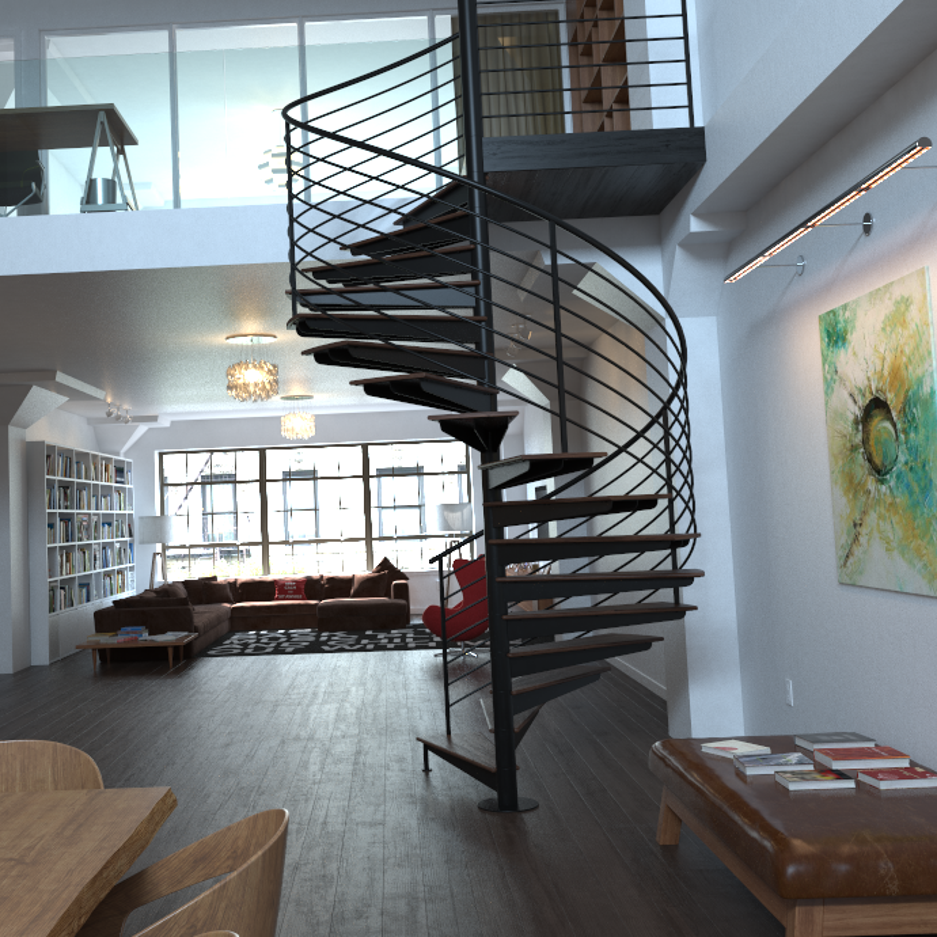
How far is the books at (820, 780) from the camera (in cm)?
417.8
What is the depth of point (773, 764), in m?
4.424
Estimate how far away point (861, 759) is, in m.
4.454
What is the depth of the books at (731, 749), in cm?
476.3
